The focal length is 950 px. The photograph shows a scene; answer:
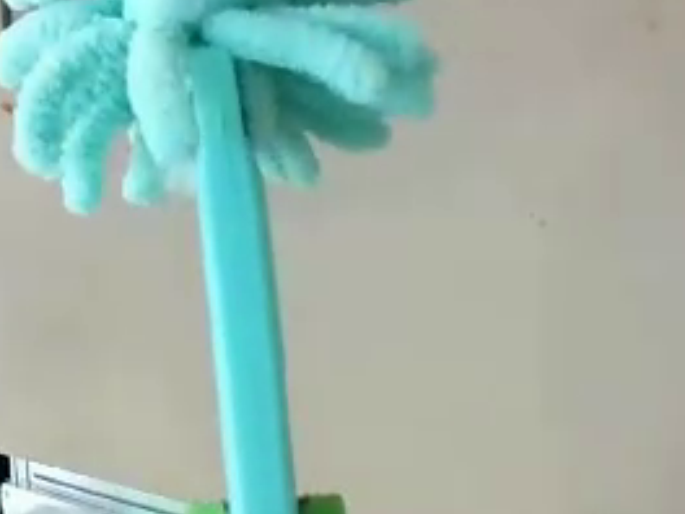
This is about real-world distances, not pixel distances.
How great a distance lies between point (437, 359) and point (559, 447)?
0.301ft

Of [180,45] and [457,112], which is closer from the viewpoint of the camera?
[180,45]

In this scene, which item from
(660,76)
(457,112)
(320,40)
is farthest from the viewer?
(457,112)

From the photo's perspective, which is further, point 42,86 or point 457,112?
point 457,112

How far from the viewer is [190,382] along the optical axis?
2.139 ft

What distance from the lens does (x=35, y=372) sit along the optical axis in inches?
31.01

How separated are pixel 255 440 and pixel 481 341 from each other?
0.384 meters

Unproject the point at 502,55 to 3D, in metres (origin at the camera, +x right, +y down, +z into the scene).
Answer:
(0.083, -0.103, 0.474)

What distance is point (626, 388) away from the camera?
0.428 m

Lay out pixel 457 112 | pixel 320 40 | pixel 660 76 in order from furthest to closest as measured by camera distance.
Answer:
1. pixel 457 112
2. pixel 660 76
3. pixel 320 40

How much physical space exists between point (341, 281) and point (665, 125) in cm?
23.6

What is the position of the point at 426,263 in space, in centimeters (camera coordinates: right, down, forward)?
(4.7, 0.3, 52.4)

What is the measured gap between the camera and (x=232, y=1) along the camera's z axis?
0.126 meters

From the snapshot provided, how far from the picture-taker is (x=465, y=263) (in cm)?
50.0

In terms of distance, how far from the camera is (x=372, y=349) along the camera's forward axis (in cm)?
55.7

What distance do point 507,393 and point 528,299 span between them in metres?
0.050

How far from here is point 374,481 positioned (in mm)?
559

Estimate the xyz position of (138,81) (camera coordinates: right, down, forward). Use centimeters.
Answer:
(-2.7, -2.4, 12.4)

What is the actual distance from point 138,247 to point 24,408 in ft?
0.727

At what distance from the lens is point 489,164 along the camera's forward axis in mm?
486

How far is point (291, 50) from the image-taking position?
4.86 inches

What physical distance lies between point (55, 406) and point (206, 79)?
0.698m
